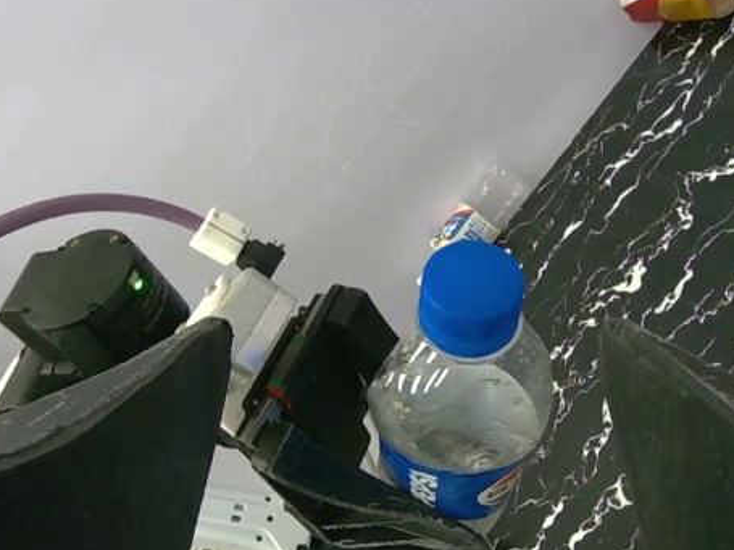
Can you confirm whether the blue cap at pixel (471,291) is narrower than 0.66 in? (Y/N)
N
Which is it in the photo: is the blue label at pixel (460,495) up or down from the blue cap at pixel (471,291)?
Down
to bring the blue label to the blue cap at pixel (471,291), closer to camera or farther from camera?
Closer
